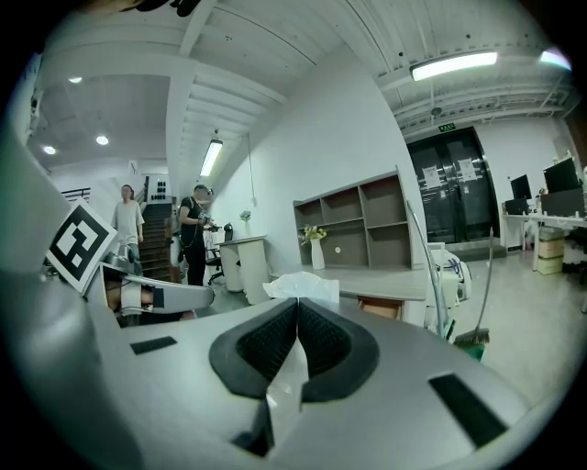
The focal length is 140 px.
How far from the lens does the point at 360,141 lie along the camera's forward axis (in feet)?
2.888

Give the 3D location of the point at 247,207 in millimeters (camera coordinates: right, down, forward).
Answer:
(-856, -428, 2285)

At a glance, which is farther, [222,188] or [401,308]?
[222,188]

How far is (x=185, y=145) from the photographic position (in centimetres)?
198.8

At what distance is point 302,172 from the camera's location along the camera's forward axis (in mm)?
1331

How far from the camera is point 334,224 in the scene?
1.081 m

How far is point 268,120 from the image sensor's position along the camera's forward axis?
1.700 meters

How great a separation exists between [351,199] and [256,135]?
6.421 ft

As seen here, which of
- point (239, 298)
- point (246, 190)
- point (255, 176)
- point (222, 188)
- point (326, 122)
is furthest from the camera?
point (222, 188)

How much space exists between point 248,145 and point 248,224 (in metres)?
1.509

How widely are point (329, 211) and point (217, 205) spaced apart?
383.0cm

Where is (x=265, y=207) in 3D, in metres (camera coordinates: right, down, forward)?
(-0.434, -0.344, 1.869)

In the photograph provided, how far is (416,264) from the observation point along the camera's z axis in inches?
27.27

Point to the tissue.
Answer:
(300, 286)

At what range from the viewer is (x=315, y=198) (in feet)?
3.616

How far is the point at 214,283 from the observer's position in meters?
2.498

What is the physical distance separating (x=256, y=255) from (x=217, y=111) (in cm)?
221.6
